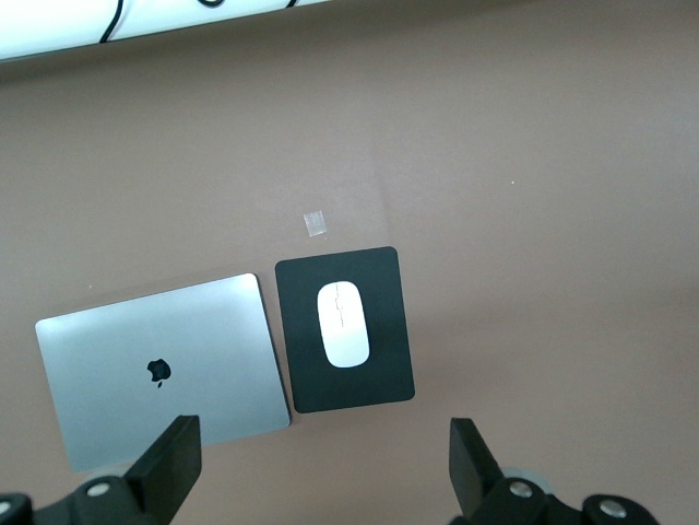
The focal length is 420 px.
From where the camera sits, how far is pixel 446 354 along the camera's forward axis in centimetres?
56.6

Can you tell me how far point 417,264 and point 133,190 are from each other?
0.390 m

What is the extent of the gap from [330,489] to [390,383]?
6.64 inches

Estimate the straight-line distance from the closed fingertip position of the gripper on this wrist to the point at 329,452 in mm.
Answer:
451

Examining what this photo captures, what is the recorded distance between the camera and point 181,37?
551mm

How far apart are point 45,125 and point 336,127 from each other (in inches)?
15.28

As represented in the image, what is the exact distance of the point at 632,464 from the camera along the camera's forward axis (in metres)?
0.570

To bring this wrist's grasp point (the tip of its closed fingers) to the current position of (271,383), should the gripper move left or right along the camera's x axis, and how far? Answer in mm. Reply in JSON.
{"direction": "left", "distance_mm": 98}

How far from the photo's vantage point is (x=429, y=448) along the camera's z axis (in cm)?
57.2

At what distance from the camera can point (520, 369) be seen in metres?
0.566

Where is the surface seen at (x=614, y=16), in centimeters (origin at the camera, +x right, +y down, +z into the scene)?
(33.9, -32.5, 54.5)

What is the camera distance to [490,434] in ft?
1.871

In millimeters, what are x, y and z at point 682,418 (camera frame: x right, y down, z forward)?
(444, 204, 567)

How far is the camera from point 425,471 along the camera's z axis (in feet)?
1.880

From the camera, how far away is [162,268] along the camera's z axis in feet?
1.852

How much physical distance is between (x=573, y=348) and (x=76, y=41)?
0.760 meters

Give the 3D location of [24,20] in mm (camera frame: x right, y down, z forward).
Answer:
(-383, -288, 493)

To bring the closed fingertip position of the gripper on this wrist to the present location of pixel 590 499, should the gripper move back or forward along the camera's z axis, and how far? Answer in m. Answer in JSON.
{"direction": "back", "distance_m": 0.064}

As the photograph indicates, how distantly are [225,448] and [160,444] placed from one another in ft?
1.634

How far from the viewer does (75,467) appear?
568 mm

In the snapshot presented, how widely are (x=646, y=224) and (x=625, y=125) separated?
134 mm

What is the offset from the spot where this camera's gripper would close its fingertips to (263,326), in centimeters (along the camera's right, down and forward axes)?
(-10.7, 1.5, 39.3)
